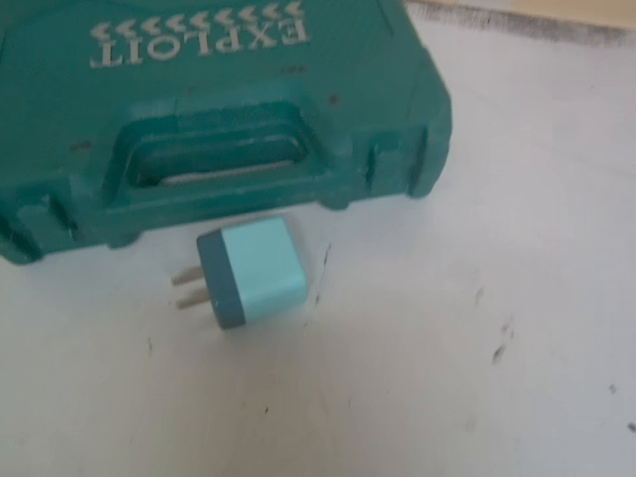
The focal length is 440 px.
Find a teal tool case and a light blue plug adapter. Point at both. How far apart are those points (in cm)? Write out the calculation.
Teal tool case: at (196, 94), depth: about 21.8 cm
Light blue plug adapter: at (252, 273), depth: about 20.1 cm
Gap in the image plane: about 8.8 cm
Depth gap = 21.8 - 20.1 = 1.7 cm
Total distance = sqrt(gap in the image plane^2 + depth gap^2) = sqrt(8.8^2 + 1.7^2) = 9.0 cm
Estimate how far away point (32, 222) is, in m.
0.202
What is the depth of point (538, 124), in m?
0.287
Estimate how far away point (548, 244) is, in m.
0.243
